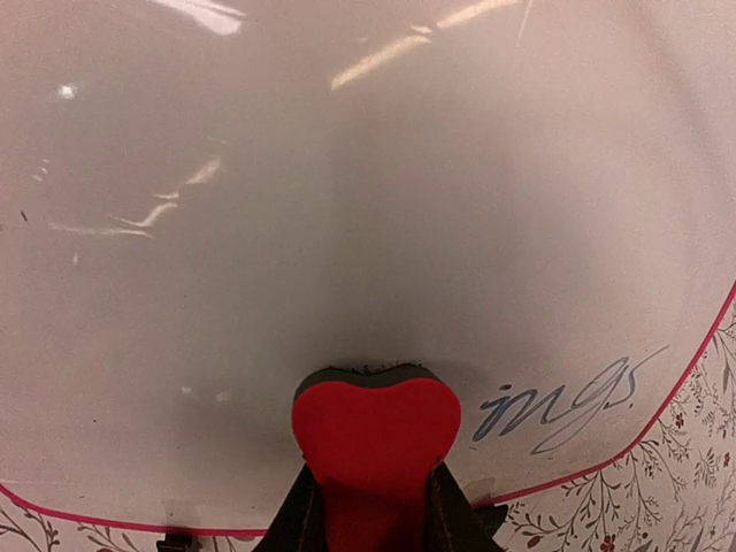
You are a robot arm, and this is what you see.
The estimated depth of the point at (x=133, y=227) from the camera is 0.071 metres.
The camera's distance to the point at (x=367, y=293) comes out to 0.090 metres.
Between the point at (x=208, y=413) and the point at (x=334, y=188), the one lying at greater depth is the point at (x=208, y=413).
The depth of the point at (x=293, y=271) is 0.084 metres.
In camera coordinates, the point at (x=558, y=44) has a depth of 0.068 metres.
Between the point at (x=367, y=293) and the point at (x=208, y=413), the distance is 0.058 metres.
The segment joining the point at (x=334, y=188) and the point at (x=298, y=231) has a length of 0.012 metres.
